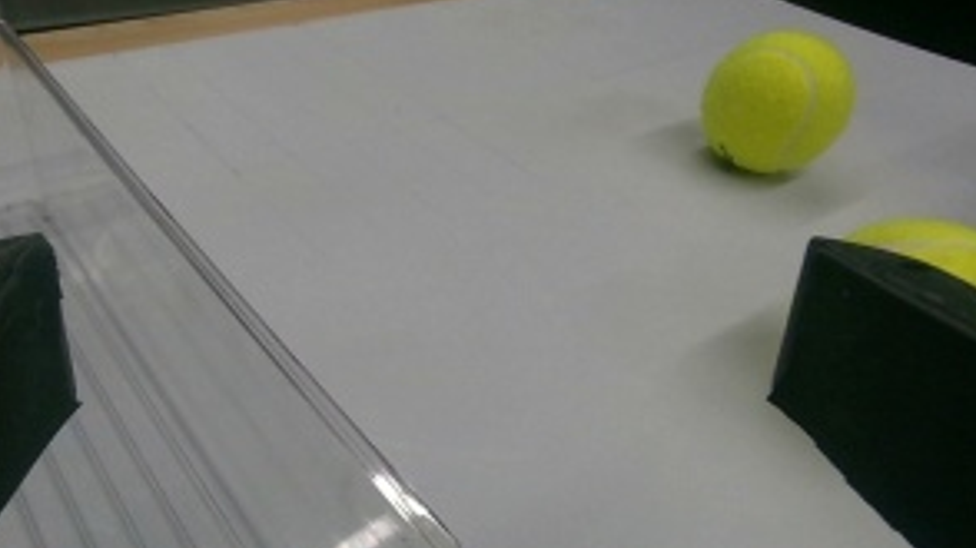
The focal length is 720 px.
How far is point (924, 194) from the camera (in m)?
0.358
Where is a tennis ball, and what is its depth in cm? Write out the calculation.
Location: (781, 88)
Edge pixels: (729, 53), (823, 147)
Size in pixels = sqrt((823 - 729)^2 + (147 - 53)^2) = 133 px
True size ≈ 6.4 cm
Distance = focal length * true size / size in pixels = 720 * 6.4 / 133 = 34.6 cm
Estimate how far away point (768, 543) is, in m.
0.196
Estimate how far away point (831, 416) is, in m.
0.081
